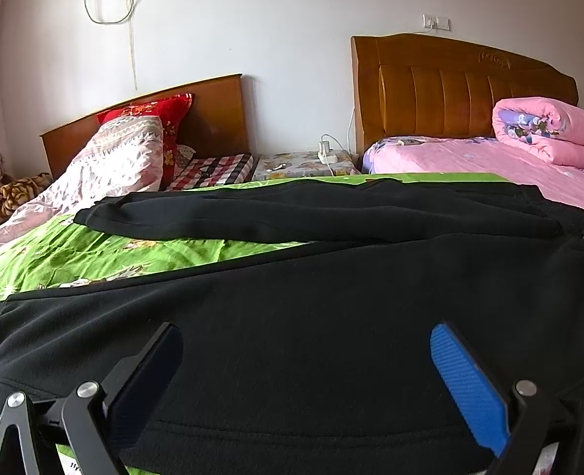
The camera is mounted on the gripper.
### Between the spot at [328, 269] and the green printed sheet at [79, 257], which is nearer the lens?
the spot at [328, 269]

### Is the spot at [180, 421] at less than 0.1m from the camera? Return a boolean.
false

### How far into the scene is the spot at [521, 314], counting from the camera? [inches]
8.1in

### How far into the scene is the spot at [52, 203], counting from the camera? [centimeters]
114.8cm

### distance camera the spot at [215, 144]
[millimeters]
1593mm

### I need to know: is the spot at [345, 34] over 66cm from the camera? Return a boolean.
true

